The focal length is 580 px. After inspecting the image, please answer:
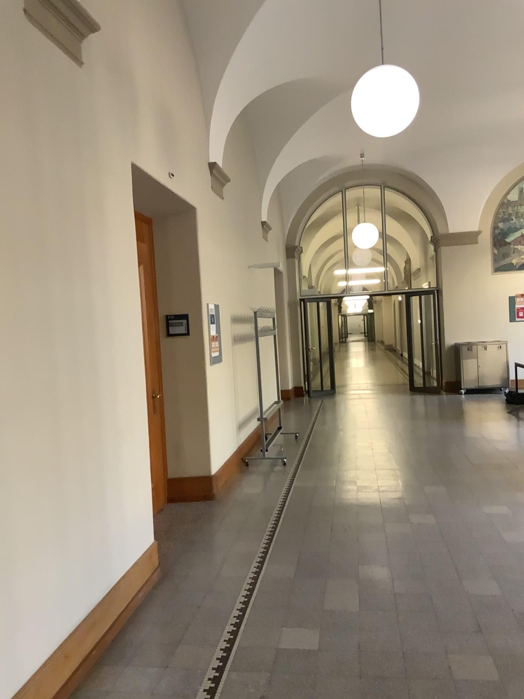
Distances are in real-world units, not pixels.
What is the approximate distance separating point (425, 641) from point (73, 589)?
5.59 feet

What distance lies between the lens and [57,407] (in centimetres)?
263

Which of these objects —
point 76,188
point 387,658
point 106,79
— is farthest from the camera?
point 106,79

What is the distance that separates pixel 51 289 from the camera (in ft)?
8.64

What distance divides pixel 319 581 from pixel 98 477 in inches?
58.9

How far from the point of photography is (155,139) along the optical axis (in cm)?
430

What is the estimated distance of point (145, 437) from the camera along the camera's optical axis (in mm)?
3805

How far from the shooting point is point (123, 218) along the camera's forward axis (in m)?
3.53

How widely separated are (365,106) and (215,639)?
3.54 meters

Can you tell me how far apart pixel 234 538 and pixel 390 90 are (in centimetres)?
341

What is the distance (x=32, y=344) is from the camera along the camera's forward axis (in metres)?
2.46

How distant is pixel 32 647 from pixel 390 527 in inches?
107

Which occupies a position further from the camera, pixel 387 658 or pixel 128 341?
pixel 128 341

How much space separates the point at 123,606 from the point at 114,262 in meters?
1.91

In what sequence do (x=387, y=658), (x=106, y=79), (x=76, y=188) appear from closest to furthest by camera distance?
(x=387, y=658), (x=76, y=188), (x=106, y=79)

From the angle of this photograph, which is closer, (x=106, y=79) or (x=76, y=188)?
(x=76, y=188)

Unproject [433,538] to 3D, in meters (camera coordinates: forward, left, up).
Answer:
(4.08, -1.21, -1.38)

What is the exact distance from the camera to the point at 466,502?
4738 mm

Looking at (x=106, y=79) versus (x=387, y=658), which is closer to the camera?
(x=387, y=658)

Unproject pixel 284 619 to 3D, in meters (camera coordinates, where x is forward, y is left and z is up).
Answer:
(3.09, -0.12, -1.47)

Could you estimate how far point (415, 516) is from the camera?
452 cm

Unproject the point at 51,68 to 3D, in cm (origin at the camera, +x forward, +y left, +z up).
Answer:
(274, 99, 129)

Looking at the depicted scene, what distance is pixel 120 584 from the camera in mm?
3195
